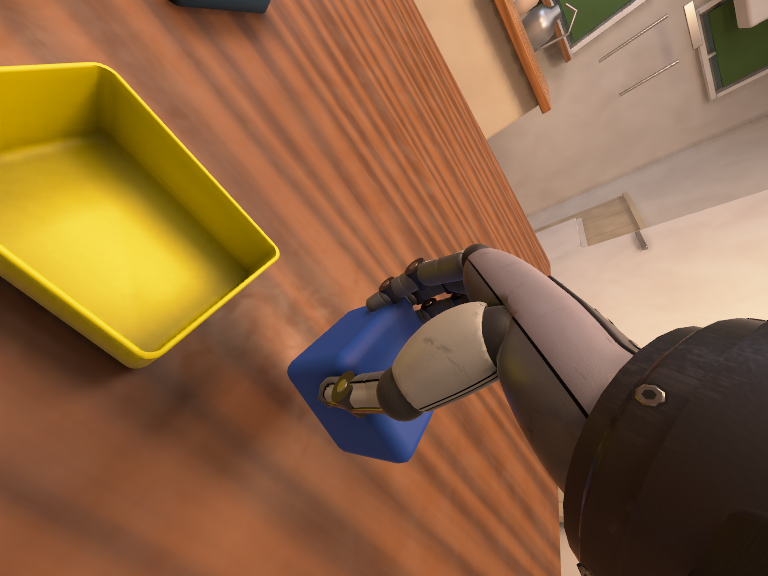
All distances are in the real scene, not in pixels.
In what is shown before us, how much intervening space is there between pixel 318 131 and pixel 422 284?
30.3 centimetres

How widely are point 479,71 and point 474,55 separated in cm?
8.0

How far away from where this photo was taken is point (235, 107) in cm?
27.5

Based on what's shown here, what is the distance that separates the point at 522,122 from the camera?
2934mm

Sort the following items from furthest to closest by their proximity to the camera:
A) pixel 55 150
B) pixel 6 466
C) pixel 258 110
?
pixel 258 110, pixel 55 150, pixel 6 466

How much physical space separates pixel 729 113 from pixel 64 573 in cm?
413.9

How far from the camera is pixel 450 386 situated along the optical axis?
79 mm

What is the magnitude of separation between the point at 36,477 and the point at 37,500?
0.034ft

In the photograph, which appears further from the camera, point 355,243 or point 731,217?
point 731,217

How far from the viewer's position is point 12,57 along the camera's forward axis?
171 mm

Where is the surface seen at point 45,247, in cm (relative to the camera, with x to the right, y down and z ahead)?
(-19.3, -2.3, 15.6)

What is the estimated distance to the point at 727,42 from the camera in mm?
2083

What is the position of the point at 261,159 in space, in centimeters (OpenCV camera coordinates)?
(-12.5, -13.1, 27.9)

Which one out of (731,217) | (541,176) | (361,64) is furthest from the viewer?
(541,176)

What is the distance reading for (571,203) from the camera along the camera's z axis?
3.109 metres

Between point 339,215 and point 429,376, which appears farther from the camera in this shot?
point 339,215

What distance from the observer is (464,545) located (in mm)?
329

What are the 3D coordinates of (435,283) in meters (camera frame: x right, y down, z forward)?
(0.026, -0.002, 0.141)

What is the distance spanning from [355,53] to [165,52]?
34.1cm

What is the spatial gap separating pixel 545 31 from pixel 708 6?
3.973ft

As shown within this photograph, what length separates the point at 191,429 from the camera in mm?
182

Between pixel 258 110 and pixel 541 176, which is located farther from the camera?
pixel 541 176

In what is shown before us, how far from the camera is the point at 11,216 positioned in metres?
0.151
